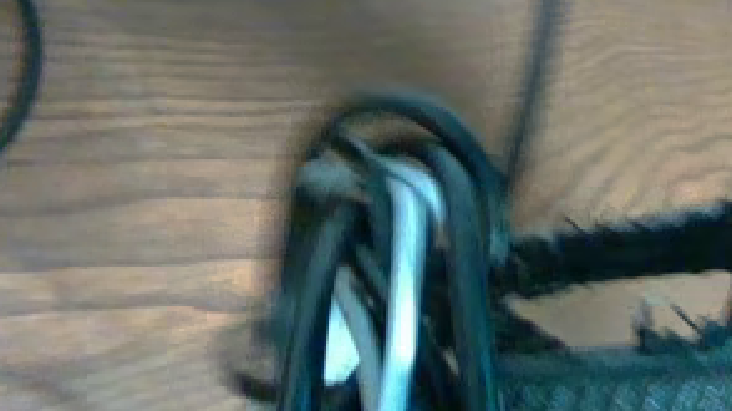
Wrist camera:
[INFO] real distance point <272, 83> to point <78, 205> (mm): 102
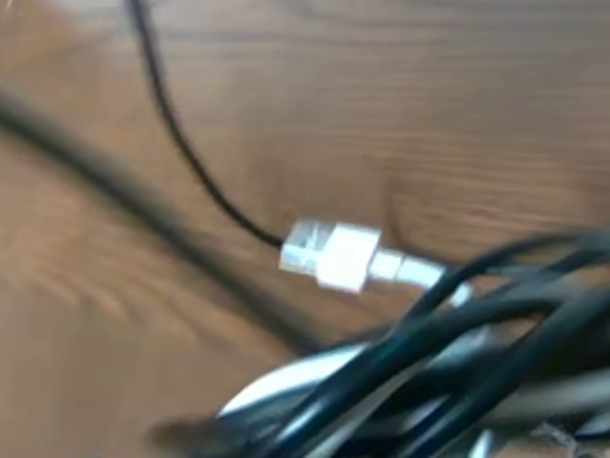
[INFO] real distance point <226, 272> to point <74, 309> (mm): 143
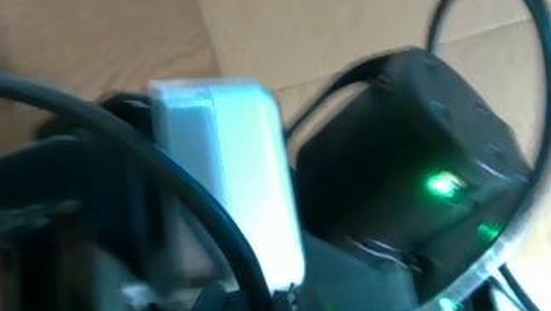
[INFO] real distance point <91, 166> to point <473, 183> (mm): 113
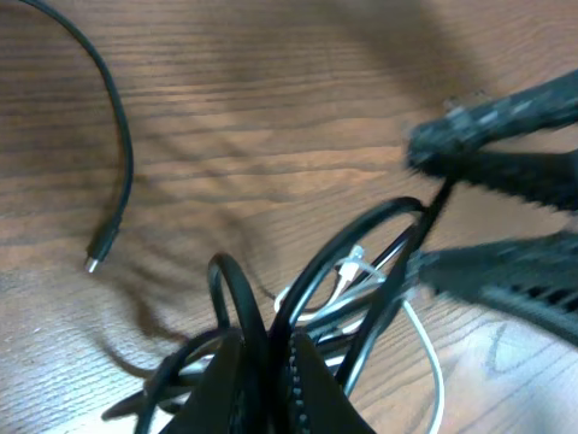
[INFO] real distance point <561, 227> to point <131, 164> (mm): 480
